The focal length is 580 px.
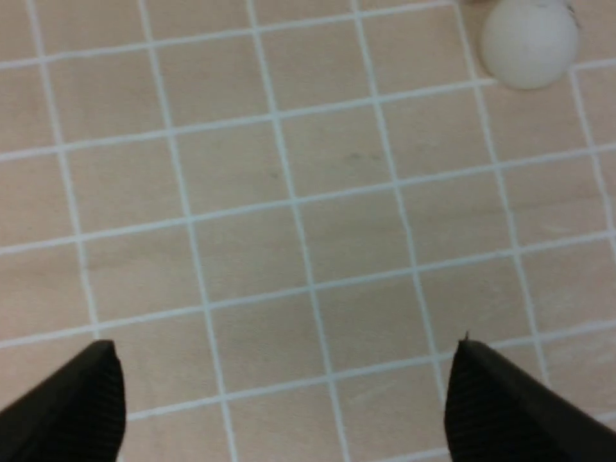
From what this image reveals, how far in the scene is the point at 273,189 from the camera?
25.8cm

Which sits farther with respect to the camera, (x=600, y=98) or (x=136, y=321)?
(x=600, y=98)

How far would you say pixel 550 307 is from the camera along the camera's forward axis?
0.270 metres

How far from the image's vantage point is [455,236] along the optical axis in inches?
10.53

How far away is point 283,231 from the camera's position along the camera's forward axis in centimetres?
25.7

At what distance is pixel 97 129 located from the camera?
0.819ft

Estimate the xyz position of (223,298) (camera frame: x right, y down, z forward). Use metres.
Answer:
(-0.037, 0.029, 0.251)

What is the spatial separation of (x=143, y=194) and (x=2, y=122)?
0.067 m

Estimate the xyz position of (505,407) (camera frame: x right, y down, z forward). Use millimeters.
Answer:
(32, 29, 95)

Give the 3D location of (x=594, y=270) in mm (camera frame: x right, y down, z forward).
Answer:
(131, 18, 275)

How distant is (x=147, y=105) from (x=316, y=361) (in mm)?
135

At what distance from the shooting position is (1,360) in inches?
9.31

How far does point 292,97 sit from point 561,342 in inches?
6.48

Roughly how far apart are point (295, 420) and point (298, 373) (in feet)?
0.067

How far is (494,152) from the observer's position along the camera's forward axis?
0.899 feet

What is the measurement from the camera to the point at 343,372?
0.255 meters

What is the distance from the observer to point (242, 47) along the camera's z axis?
262 millimetres

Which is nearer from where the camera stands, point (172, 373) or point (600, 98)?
point (172, 373)

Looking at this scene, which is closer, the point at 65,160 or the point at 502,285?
the point at 65,160

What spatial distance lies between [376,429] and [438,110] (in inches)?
5.79

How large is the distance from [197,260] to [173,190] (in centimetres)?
3.3
